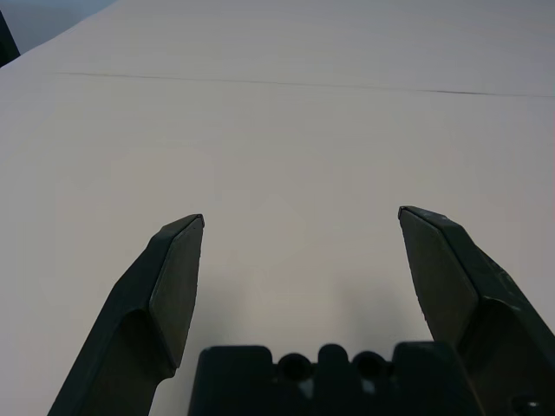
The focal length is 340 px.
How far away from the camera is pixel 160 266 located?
0.279ft

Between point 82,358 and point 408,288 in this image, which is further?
point 408,288

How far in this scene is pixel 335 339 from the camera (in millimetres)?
163

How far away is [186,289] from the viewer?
0.332ft

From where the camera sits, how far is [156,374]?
84 millimetres

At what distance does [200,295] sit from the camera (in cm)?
17.6

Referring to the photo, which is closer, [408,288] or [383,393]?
[383,393]

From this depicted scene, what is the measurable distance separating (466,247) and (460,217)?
0.166 metres

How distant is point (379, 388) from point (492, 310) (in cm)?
3.5

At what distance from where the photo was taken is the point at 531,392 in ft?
0.207

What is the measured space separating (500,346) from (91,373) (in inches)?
3.18

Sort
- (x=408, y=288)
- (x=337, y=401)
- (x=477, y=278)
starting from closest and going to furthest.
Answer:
(x=337, y=401) < (x=477, y=278) < (x=408, y=288)

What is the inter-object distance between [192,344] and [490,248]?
18.5cm

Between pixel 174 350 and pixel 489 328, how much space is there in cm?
7.4

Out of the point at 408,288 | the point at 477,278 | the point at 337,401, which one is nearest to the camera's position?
the point at 337,401

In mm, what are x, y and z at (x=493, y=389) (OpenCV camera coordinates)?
(46, 39, 73)

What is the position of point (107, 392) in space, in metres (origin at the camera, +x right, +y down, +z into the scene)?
(-0.032, 0.035, 0.065)

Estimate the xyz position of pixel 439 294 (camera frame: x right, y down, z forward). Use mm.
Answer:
(43, 23, 93)

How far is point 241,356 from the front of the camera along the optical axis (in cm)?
6.3

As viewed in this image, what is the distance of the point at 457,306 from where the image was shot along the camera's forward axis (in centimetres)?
8.2

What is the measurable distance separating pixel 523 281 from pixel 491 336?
153mm

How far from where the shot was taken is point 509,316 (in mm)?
69

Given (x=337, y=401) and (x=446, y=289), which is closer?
(x=337, y=401)
